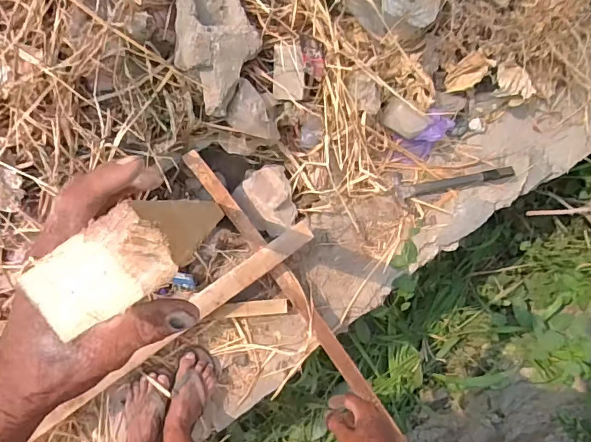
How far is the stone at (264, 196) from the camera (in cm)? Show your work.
Edge pixels: (248, 170), (290, 228)
Actual size: about 19.1 cm
Apparent size = sqrt((290 - 248)^2 + (228 - 170)^2) = 72 px
Focal length: about 460 px
Depth = focal length * actual size / apparent size = 460 * 19.1 / 72 = 122.0 cm
